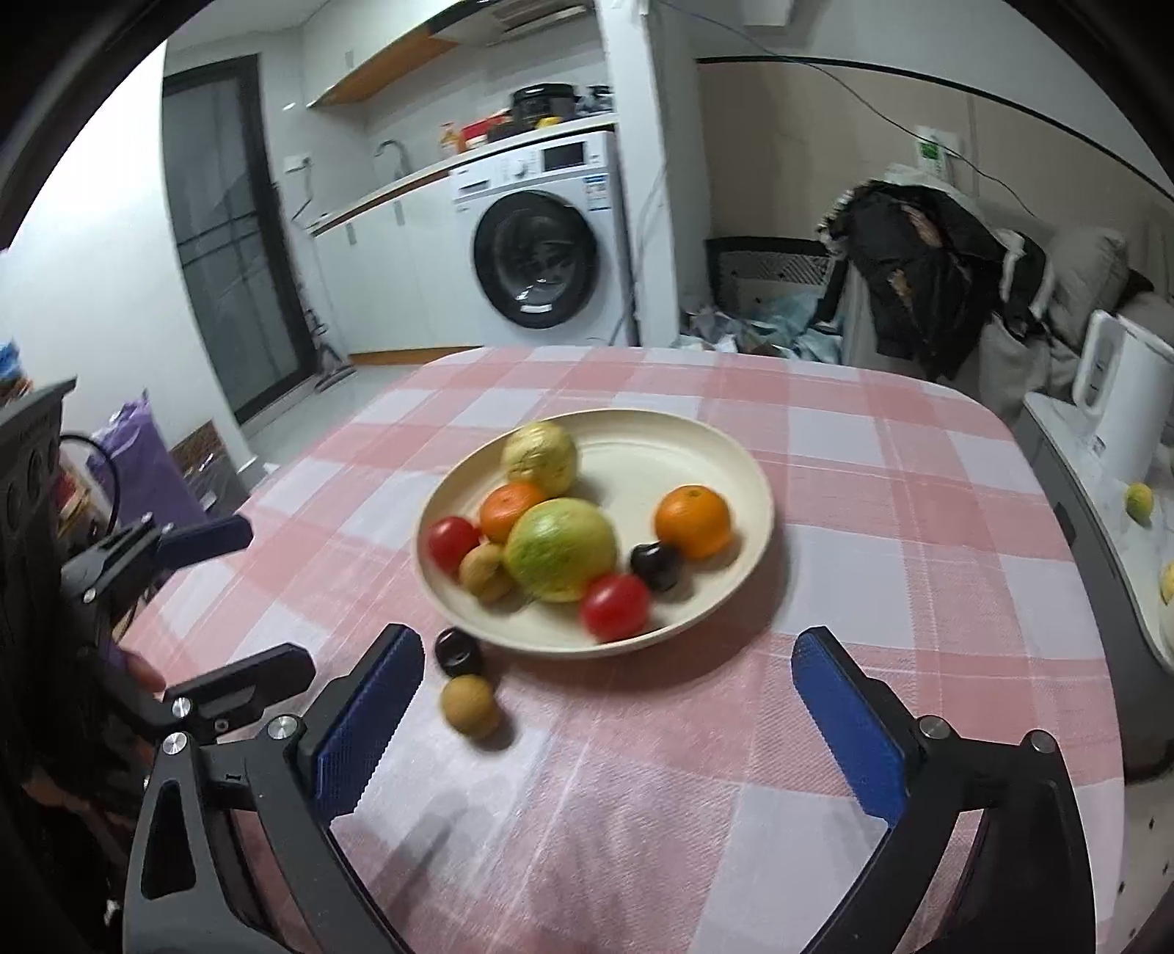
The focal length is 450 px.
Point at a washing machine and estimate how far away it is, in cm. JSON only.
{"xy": [540, 213], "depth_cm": 120.4}
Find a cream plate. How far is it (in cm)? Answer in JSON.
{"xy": [633, 455], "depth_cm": 30.1}
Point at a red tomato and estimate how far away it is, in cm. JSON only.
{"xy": [613, 610], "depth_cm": 17.8}
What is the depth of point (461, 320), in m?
1.809
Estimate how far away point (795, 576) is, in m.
0.212
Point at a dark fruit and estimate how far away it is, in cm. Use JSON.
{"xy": [658, 564], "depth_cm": 20.2}
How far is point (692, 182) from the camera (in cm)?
135.0
